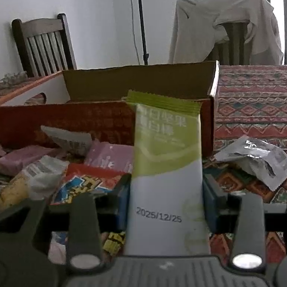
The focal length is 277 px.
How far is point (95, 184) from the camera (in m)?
0.21
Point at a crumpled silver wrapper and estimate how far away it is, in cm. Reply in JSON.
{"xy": [256, 158], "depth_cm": 26.7}
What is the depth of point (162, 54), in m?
2.06
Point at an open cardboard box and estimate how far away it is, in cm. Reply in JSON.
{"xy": [107, 115], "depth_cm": 31.3}
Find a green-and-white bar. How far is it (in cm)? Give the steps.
Position in the image: (167, 163)
Opposite edges: (131, 173), (202, 174)
Size in the image = sqrt((202 - 131)^2 + (174 - 173)^2) = 71 px
Physical size: about 3.1 cm
Depth = focal length * physical size / size in the image = 277 * 3.1 / 71 = 12.1 cm
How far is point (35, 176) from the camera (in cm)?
20.3
